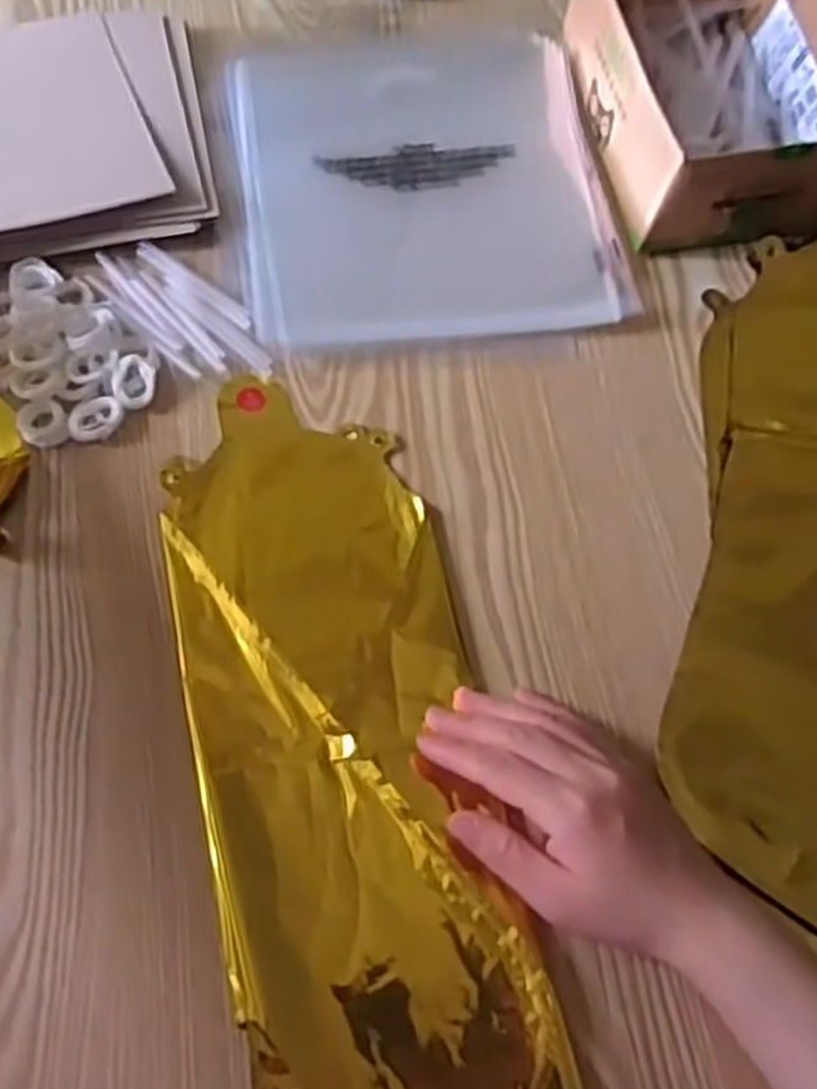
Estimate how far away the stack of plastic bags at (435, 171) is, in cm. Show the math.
Edges: (240, 210), (611, 213)
Physical size ≈ 22.0 cm
Size in the image = √((611 - 240)² + (213 - 210)²) = 371 px
Focal length ≈ 960 px
Distance from the camera = focal length · physical size / size in the image = 960 · 22.0 / 371 = 56.9 cm
